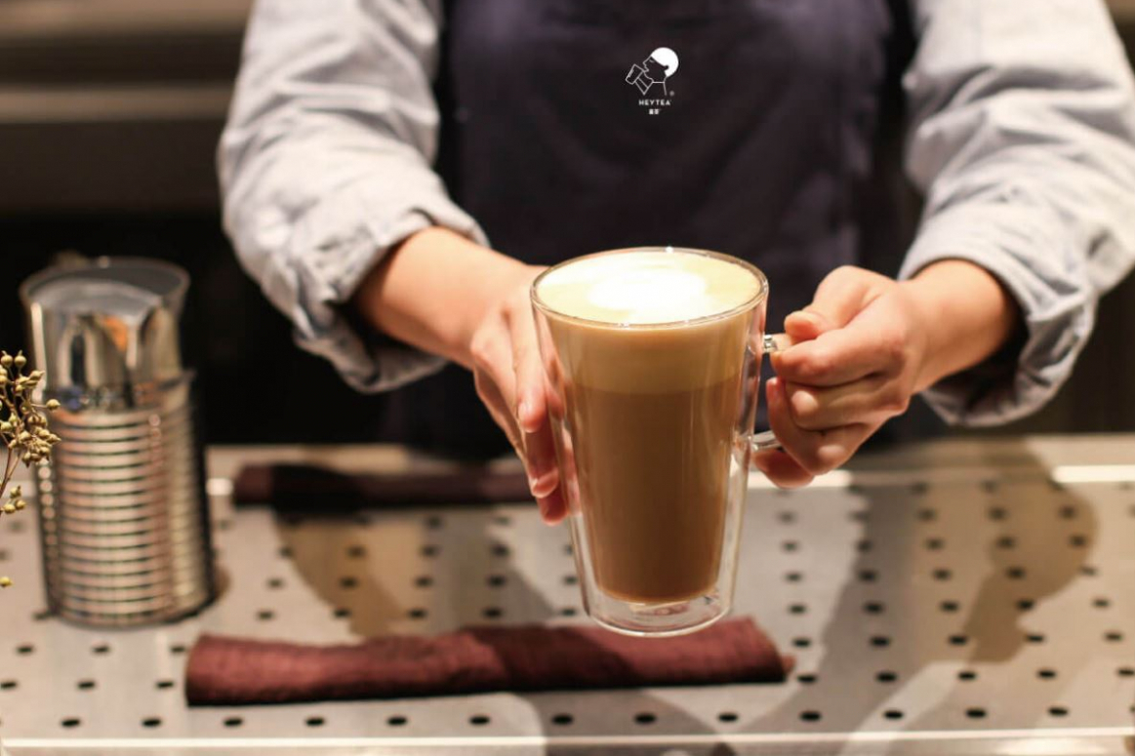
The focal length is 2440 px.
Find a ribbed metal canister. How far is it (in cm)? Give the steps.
Location: (119, 446)
Edges: (103, 258), (134, 622)
Span in pixels = √((134 - 103)² + (622 - 258)²) = 365 px
Physical span ≈ 16.3 cm
Depth = focal length · physical span / span in pixels = 2440 · 16.3 / 365 = 109.0 cm
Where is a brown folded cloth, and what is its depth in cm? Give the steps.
Location: (476, 663)
Edges: (186, 674), (790, 658)
Span in pixels = √((790 - 186)² + (674 - 658)²) = 604 px
Physical span ≈ 26.3 cm
Depth = focal length · physical span / span in pixels = 2440 · 26.3 / 604 = 106.2 cm
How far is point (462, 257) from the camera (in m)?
1.084
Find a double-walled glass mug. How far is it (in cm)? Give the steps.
Location: (654, 424)
Edges: (650, 248), (657, 634)
Span in pixels = √((657 - 650)² + (634 - 248)²) = 386 px
Physical span ≈ 14.7 cm
Depth = focal length · physical span / span in pixels = 2440 · 14.7 / 386 = 92.9 cm
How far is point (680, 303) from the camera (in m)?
0.909
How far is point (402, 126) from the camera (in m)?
1.205
